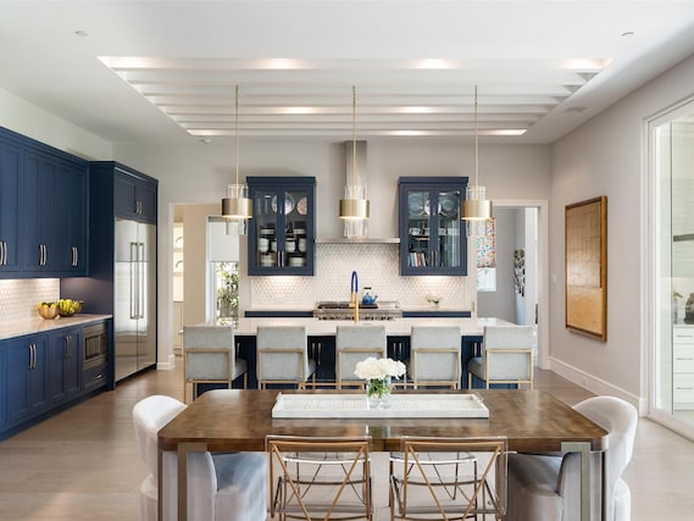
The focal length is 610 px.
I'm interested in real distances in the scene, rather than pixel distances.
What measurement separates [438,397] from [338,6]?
8.20ft

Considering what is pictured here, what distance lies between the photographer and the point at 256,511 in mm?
2694

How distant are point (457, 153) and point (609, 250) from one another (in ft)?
8.97

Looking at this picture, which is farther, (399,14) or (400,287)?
(400,287)

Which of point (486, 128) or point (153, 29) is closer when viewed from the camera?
point (153, 29)

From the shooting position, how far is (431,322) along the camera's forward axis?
5581 millimetres

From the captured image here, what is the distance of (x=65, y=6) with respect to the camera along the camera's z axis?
392 cm

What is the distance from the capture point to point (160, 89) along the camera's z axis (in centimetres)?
582

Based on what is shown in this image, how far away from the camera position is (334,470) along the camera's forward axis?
3.99m

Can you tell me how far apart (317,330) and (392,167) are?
3.75m

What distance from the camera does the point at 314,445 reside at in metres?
2.30

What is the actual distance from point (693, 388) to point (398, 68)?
3.53 m

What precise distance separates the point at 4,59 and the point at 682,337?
19.5 feet

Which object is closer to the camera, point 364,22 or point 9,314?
point 364,22

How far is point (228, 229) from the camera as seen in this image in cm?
562

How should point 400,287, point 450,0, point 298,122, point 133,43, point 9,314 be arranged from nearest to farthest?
point 450,0 → point 133,43 → point 9,314 → point 298,122 → point 400,287

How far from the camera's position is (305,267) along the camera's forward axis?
8.01m

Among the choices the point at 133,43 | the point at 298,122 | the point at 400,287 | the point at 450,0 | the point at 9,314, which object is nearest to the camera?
the point at 450,0

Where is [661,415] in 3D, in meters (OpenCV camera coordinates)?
(2.74, 1.35, 5.32)

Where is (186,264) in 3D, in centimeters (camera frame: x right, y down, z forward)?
(-255, 6, 974)

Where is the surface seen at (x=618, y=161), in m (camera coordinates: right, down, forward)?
(2.71, -0.99, 6.09)

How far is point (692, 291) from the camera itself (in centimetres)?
490

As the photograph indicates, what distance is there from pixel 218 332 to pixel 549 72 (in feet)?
11.7
